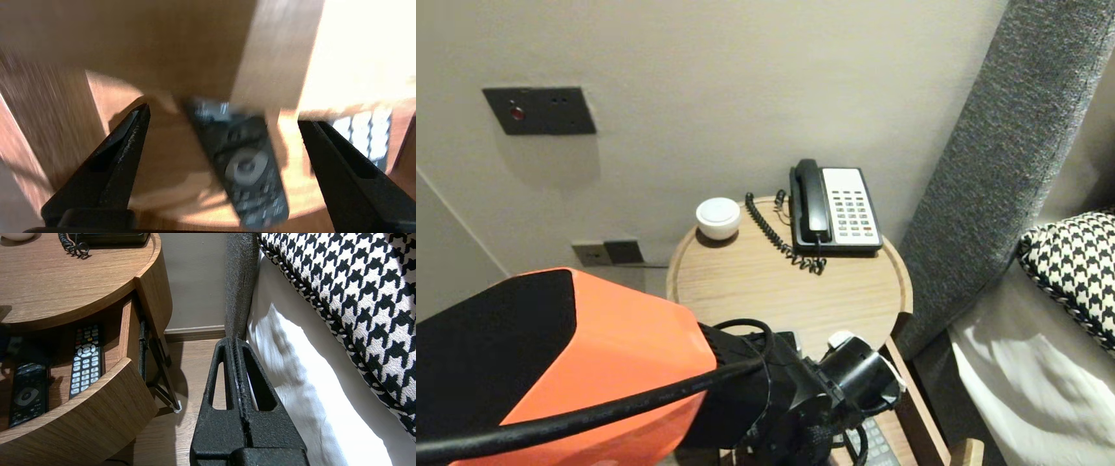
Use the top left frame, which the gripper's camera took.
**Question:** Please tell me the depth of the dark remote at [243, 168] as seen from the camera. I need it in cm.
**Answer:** 16 centimeters

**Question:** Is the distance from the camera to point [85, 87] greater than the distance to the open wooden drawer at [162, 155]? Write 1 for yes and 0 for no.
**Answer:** 0

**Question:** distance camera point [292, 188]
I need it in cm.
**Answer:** 20 centimeters

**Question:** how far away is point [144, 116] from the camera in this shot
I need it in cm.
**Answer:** 12 centimeters

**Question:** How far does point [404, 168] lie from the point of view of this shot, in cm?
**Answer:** 19 centimeters

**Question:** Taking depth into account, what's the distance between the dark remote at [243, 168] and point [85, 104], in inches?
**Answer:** 5 inches

